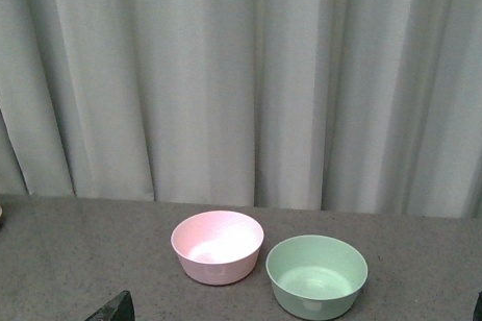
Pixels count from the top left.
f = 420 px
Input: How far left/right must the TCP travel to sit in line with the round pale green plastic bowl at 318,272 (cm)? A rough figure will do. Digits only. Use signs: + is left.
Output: -6
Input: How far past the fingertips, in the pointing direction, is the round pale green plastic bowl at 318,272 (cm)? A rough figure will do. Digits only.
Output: 35
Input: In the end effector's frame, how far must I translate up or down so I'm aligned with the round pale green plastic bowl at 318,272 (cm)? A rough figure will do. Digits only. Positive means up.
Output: -27
